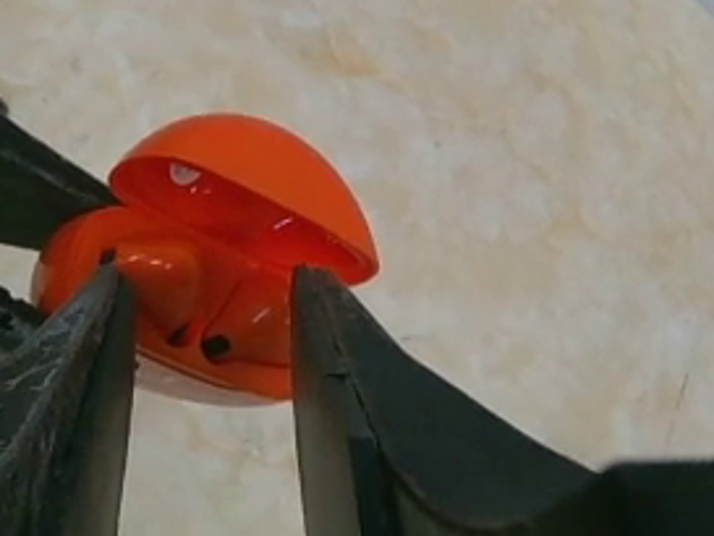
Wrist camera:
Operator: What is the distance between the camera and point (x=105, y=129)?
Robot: I'd estimate 18.0 inches.
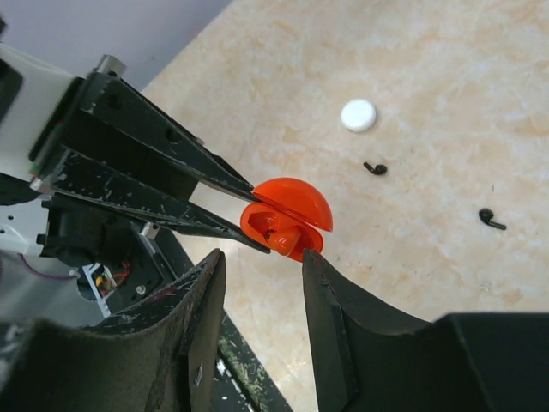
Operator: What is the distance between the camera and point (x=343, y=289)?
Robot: I'd estimate 3.8 inches.
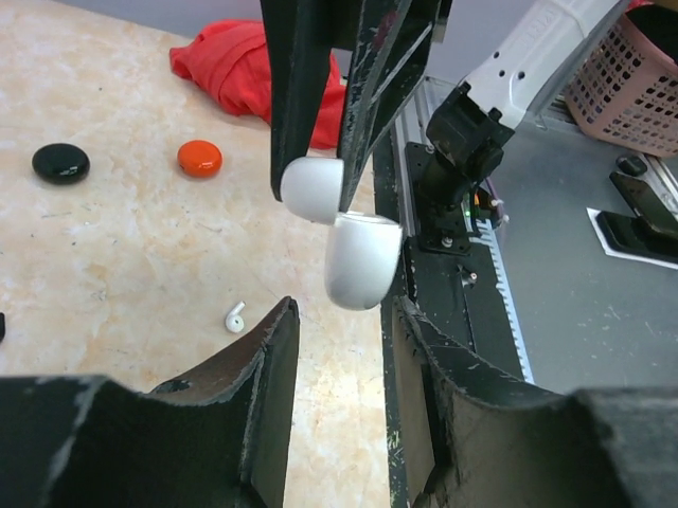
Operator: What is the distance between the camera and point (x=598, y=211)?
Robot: I'd estimate 26.0 inches.
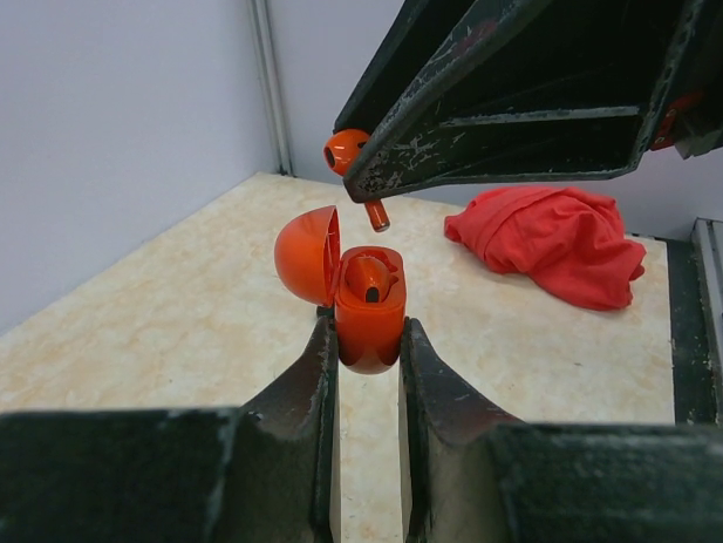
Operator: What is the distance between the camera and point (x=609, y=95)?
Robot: I'd estimate 4.2 inches.
